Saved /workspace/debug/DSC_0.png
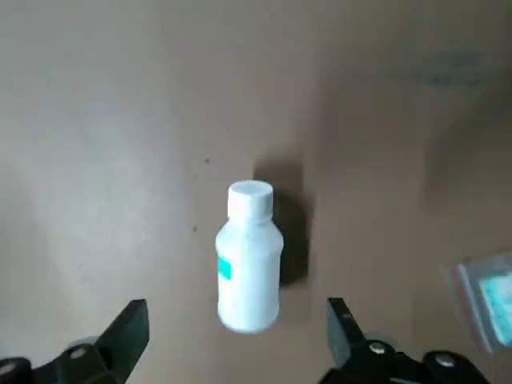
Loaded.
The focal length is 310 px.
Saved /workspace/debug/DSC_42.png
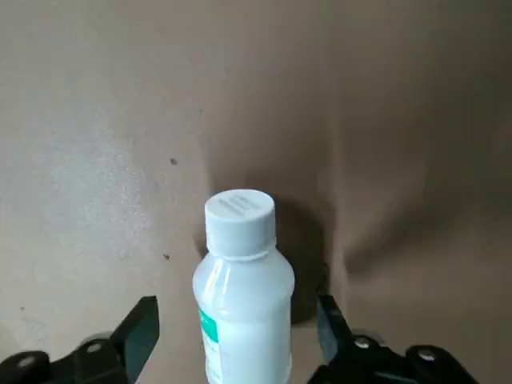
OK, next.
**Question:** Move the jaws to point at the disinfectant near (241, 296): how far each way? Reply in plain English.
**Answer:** Before approaching the disinfectant near (241, 296), the arm must first move 0.003 m to the right and 0.017 m up.

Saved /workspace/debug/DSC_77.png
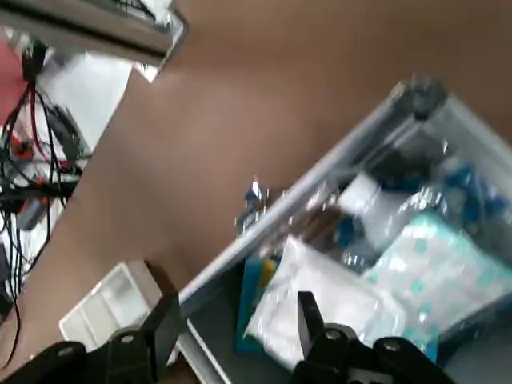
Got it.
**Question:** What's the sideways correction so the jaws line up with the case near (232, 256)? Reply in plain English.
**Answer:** The lateral offset of the case near (232, 256) from the gripper fingertips is 0.009 m to the left.

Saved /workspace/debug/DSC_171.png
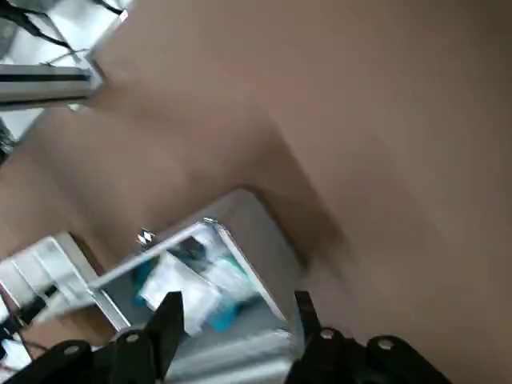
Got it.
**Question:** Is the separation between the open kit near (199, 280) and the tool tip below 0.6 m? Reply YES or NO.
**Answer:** YES.

